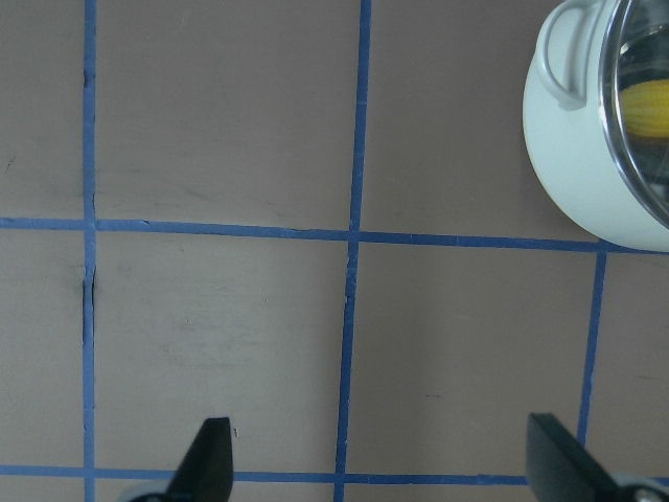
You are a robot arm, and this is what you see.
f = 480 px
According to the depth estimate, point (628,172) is 12.7 inches from the camera.
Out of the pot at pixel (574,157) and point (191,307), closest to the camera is the pot at pixel (574,157).
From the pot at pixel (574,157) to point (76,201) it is 16.4 inches.
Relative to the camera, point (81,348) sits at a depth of 17.6 inches.
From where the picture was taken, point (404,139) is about 17.4 inches away.
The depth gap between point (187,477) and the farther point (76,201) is 12.6 inches.
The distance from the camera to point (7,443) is 17.8 inches.
